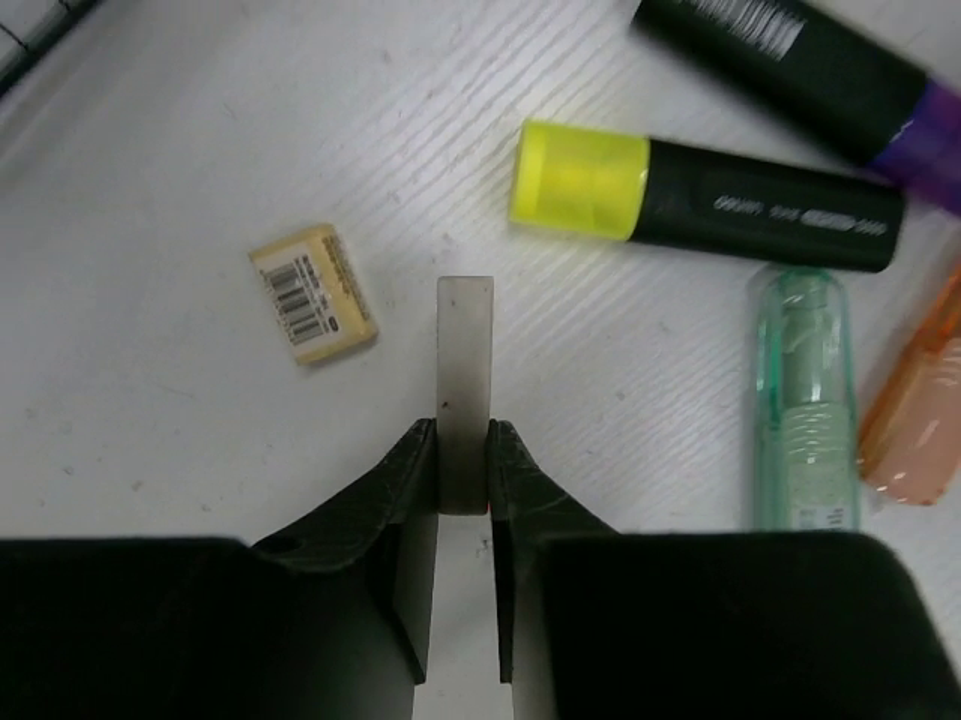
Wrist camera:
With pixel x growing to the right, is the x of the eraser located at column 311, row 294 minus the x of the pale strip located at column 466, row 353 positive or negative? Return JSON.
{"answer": "negative"}

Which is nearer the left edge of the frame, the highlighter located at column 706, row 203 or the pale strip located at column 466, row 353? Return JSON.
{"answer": "the pale strip"}

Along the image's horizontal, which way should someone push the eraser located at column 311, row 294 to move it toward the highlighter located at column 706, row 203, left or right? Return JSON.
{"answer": "right"}

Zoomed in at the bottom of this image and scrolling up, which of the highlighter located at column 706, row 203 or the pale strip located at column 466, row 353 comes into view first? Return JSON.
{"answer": "the pale strip"}

